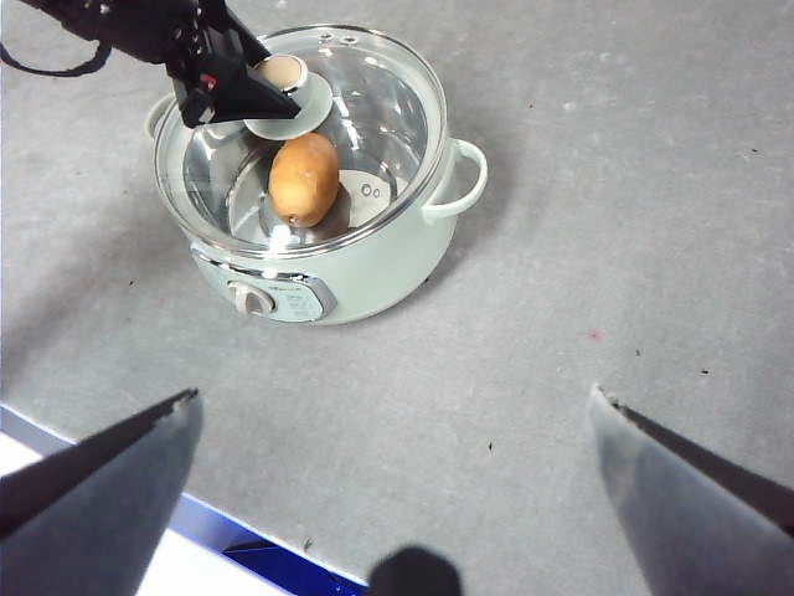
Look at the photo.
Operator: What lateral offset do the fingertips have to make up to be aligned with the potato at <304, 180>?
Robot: 0.084 metres to the left, more or less.
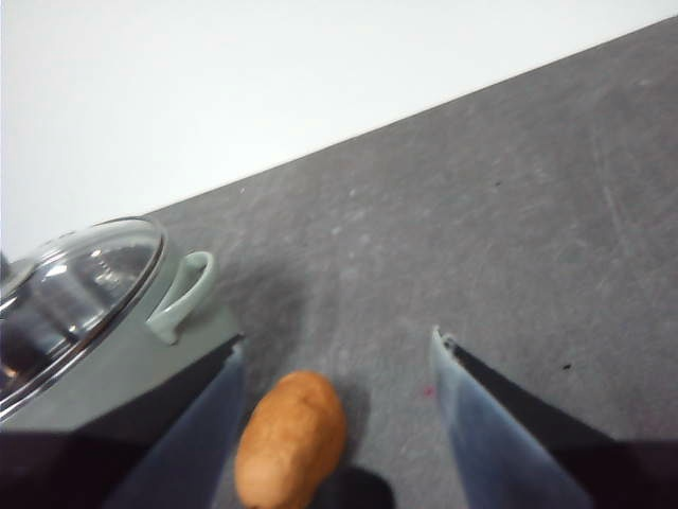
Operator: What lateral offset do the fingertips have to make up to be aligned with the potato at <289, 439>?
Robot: 0.033 metres to the left, more or less.
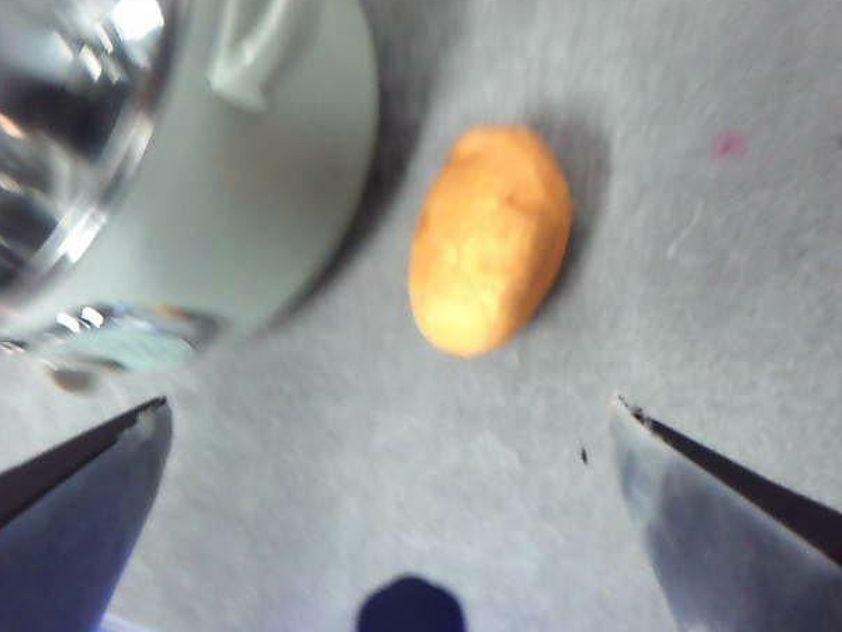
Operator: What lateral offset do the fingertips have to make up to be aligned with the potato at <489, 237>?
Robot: 0.032 metres to the right, more or less.
